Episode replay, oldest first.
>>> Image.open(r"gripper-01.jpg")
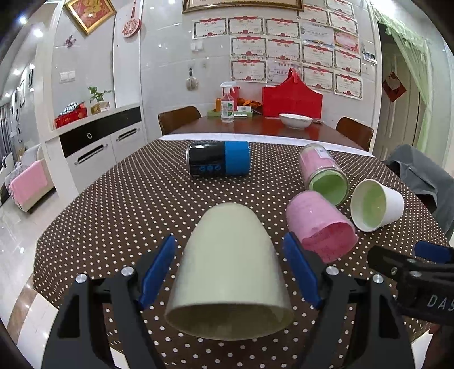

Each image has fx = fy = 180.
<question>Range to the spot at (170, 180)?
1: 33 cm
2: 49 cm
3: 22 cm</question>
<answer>1</answer>
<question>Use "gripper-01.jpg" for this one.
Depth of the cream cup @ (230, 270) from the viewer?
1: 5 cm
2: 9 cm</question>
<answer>2</answer>
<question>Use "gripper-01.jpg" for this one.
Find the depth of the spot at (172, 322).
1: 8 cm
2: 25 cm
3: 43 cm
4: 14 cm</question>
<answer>1</answer>
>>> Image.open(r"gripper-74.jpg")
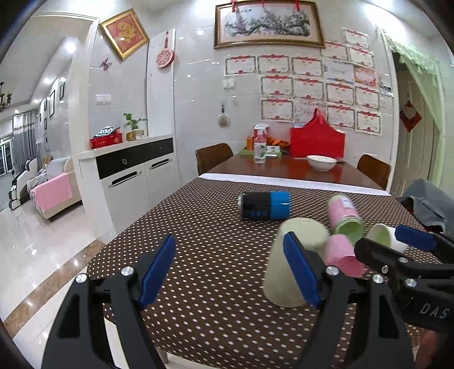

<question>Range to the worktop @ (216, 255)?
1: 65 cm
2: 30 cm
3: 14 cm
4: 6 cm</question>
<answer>2</answer>
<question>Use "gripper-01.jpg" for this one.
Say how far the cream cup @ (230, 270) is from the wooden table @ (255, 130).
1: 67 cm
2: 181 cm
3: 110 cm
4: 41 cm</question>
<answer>1</answer>
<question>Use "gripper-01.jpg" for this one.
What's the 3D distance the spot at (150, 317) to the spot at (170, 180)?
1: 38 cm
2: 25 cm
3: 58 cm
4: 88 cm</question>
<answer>2</answer>
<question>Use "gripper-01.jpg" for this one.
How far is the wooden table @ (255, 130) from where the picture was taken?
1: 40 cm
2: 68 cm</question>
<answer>2</answer>
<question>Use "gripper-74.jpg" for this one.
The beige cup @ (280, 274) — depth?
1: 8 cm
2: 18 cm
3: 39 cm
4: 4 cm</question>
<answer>2</answer>
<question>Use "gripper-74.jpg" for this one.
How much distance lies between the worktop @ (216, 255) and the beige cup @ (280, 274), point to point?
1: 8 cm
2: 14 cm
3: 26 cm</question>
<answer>2</answer>
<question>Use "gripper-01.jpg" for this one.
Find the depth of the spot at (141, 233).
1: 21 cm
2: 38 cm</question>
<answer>1</answer>
